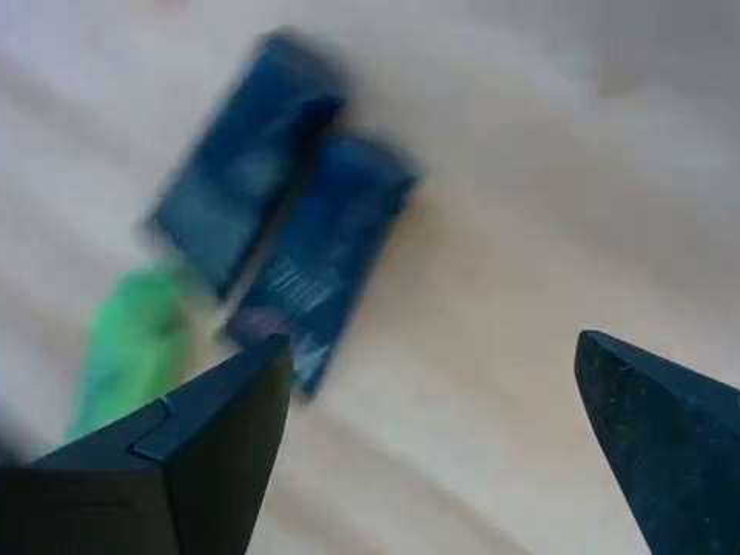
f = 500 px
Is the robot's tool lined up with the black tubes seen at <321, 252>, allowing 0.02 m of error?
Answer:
no
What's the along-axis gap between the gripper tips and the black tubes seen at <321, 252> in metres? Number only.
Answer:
0.046
